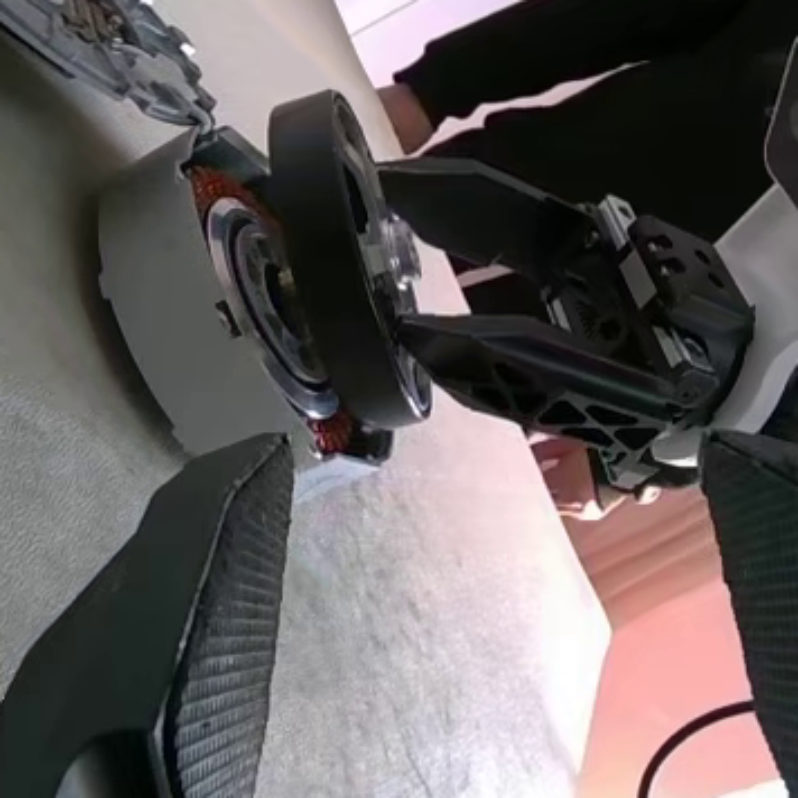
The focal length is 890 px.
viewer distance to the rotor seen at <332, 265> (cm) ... 20.3
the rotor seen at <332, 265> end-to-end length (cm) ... 8.5
